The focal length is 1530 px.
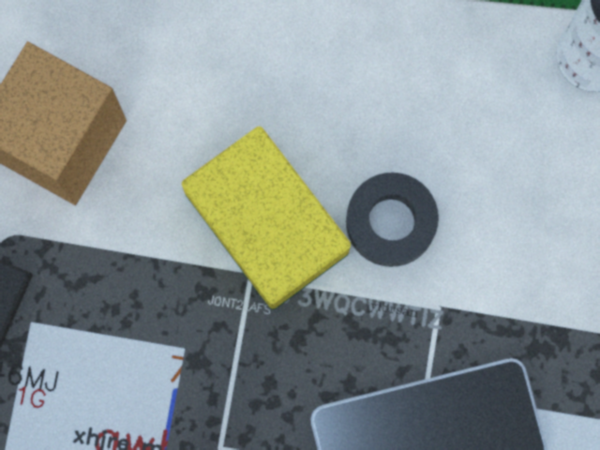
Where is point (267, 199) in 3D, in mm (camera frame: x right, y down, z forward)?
(-22, -17, 1032)

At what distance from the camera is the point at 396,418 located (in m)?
1.033

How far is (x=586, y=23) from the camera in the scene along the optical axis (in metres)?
0.980

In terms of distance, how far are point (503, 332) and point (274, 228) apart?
17.5 cm

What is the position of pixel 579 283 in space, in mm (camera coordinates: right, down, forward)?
(194, 41, 1058)

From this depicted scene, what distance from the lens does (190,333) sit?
105.1cm

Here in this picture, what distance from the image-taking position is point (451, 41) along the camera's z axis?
3.572ft

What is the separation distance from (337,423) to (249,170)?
0.181m

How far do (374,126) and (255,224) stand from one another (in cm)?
11.9

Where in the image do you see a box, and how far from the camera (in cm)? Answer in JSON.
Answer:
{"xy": [55, 123], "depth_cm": 98.6}

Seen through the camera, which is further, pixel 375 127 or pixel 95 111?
pixel 375 127

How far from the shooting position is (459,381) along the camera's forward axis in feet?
3.403

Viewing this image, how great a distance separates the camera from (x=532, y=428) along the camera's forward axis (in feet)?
3.385

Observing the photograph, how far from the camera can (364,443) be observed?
1030 mm

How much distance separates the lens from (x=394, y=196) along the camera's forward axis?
1.056 metres

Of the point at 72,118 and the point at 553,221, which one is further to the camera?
the point at 553,221

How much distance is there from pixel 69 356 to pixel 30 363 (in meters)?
0.027
